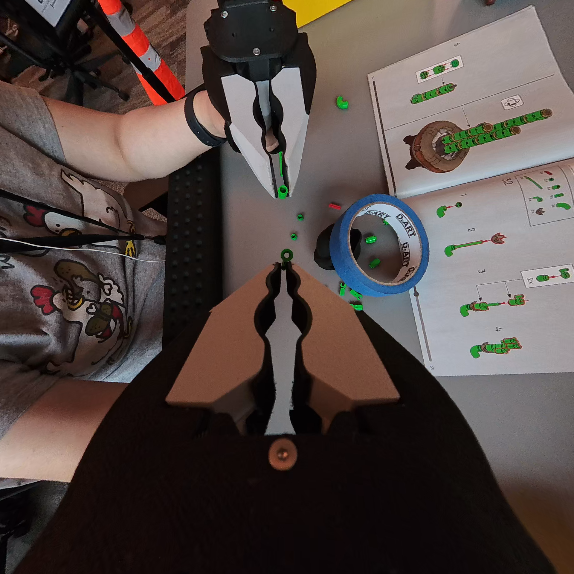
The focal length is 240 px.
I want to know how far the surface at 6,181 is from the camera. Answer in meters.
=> Close to 0.279 m.
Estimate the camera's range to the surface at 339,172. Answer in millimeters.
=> Approximately 315 mm.
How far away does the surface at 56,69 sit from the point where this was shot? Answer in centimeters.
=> About 174.1 cm from the camera.
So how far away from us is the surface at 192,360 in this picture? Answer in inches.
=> Around 3.0 in.
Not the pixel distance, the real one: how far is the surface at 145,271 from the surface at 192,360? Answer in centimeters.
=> 37.1 cm
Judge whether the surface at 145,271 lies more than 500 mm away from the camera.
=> no
